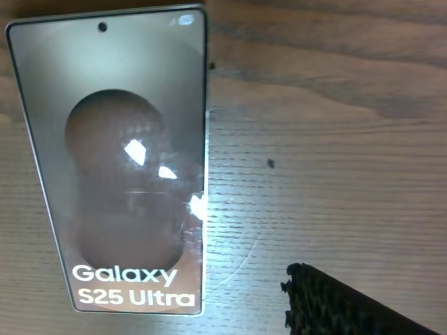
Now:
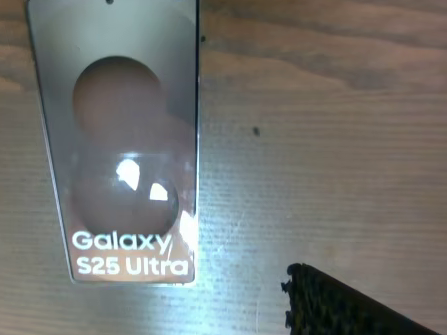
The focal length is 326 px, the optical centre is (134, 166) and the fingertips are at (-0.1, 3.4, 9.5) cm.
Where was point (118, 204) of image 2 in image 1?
[120, 240]
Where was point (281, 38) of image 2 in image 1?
[303, 63]
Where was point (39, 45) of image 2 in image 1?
[24, 76]
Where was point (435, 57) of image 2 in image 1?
out of view
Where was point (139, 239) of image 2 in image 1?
[143, 273]
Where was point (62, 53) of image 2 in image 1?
[51, 85]
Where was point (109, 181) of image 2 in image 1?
[109, 218]
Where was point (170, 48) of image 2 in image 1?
[173, 81]
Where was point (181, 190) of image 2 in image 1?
[187, 227]
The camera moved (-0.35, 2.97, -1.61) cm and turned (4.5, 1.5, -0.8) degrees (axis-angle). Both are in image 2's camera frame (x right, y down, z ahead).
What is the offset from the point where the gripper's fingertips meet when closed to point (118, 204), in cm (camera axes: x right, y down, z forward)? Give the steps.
Match in image 1: (120, 240)
Lens distortion: small
With the camera's turn undone = (120, 240) rotated by (-4.5, -1.5, 0.8) degrees = (110, 267)
Shift in y = 267 - 204 = 63 px
Pixels from centre = 267 - 166 = 101 px
Depth = (focal length × move down - pixels from centre × move ahead) / shift = (326 × 2.97 - 101 × (-1.61)) / 63 = (968.22 - (-162.61)) / 63 = 1130.83 / 63 = 17.9 cm
Right of the camera = (x - centre x) × depth / focal length = (118 - 134) × 17.9 / 326 = -0.9 cm
Down from the camera = (y - centre y) × depth / focal length = (204 - 166) × 17.9 / 326 = 2.1 cm
From the fingertips = (right, down, depth) - fingertips = (-0.9, 2.1, 17.9) - (-0.1, 3.4, 9.5) = (-0.8, -1.3, 8.4) cm
Between the fingers? no
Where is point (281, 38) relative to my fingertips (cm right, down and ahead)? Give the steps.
Match in image 1: (303, 63)
Lens distortion: small
With the camera's turn undone = (303, 63) rotated by (-4.5, -1.5, 0.8) degrees = (290, 94)
Shift in y = 94 - 38 = 56 px
Pixels from centre = 94 - 166 = -72 px
Depth = (focal length × move down - pixels from centre × move ahead) / shift = (326 × 2.97 - (-72) × (-1.61)) / 56 = (968.22 - 115.92) / 56 = 852.3 / 56 = 15.2 cm
Right of the camera = (x - centre x) × depth / focal length = (281 - 134) × 15.2 / 326 = 6.9 cm
Down from the camera = (y - centre y) × depth / focal length = (38 - 166) × 15.2 / 326 = -6.0 cm
From the fingertips = (right, down, depth) - fingertips = (6.9, -6.0, 15.2) - (-0.1, 3.4, 9.5) = (7.0, -9.4, 5.7) cm
Between the fingers? no
